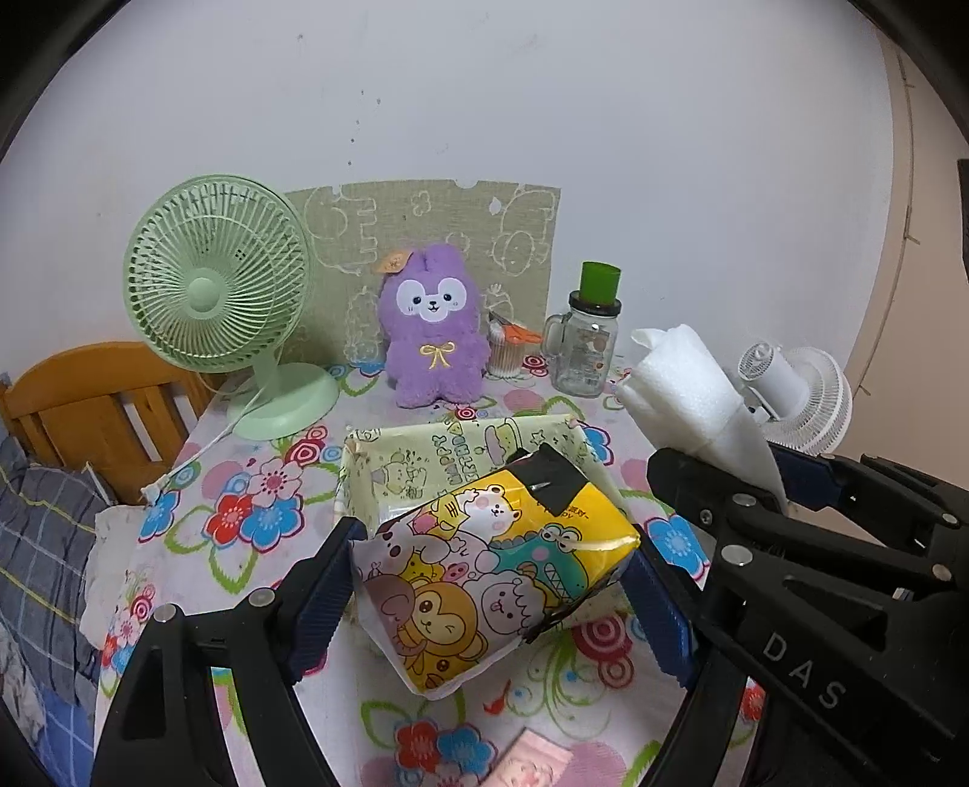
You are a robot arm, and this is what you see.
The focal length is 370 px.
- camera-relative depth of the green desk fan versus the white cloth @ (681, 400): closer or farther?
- Farther.
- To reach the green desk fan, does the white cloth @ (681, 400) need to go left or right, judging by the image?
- Left.
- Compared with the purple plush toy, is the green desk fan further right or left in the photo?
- Left.
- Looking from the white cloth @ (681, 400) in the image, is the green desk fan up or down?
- Up.
